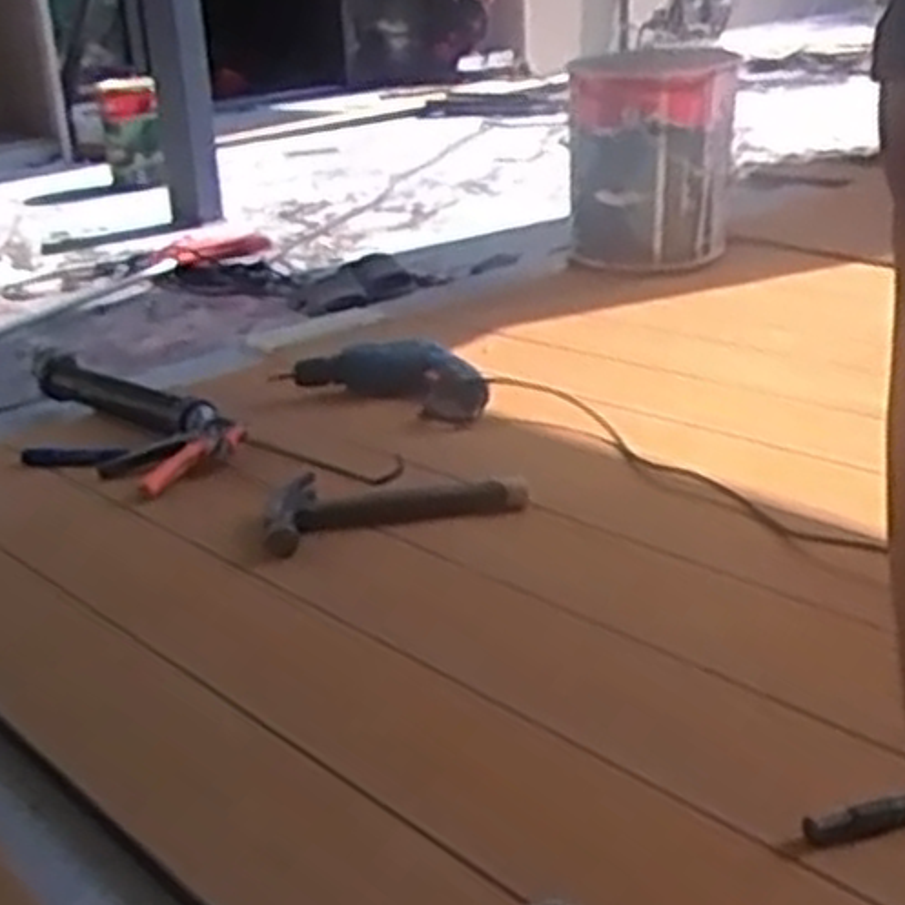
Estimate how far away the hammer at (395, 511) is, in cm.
133.3
